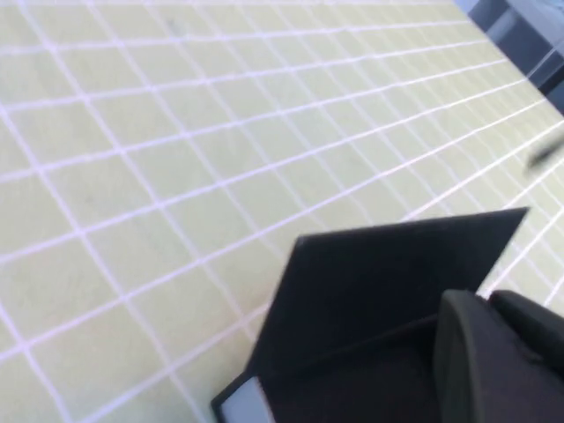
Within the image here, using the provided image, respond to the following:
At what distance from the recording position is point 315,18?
0.519 meters

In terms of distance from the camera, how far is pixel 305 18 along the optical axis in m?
0.509

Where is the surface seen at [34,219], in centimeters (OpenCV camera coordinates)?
(-11.3, 0.0, 24.9)

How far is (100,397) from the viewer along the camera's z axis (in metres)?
0.219

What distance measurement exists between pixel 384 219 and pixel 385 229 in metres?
0.165

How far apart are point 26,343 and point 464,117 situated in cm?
47.6

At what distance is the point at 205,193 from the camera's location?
311mm

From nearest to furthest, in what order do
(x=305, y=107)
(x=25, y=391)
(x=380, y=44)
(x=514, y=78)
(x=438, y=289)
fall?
(x=25, y=391), (x=438, y=289), (x=305, y=107), (x=380, y=44), (x=514, y=78)

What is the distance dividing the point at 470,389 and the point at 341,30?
508 mm

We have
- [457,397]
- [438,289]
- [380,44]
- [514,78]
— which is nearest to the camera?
[457,397]

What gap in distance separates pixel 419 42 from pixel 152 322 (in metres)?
0.490

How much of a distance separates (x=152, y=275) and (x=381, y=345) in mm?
130

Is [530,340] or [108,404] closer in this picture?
[530,340]

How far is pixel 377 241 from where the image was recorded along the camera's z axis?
22.2 centimetres

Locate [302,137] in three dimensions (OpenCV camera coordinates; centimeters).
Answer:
(1.8, -6.0, 39.2)

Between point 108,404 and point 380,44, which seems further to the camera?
point 380,44

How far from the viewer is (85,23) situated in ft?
1.150

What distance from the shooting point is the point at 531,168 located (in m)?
0.566

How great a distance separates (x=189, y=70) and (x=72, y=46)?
7.7 cm

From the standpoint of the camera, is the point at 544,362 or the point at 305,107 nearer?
the point at 544,362

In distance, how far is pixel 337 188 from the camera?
37.8 centimetres

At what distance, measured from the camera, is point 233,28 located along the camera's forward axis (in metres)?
0.434

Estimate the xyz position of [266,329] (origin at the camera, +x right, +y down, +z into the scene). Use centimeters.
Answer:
(-0.5, 4.5, 21.5)
